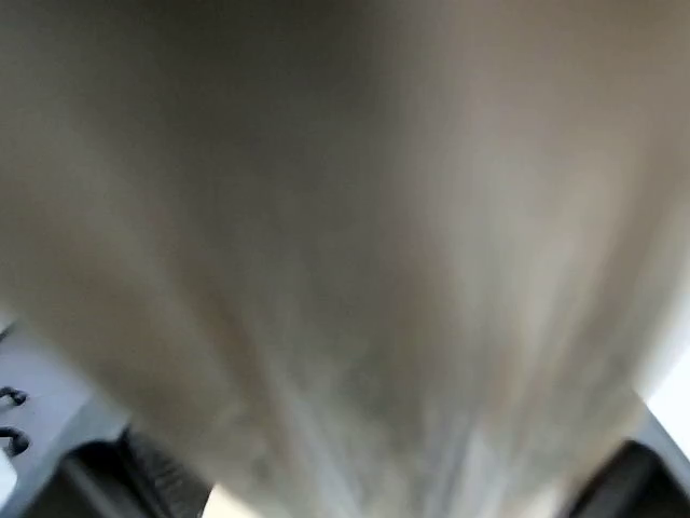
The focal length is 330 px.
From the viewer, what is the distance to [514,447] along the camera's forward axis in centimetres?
11.0

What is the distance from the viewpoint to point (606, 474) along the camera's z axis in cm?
5.3

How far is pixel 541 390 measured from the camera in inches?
4.92

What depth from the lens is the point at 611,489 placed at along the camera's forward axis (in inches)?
2.01

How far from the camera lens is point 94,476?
0.165 feet

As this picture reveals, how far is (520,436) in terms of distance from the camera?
0.371 feet

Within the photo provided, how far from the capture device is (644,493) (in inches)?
1.88

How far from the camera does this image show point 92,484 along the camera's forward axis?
5.0cm
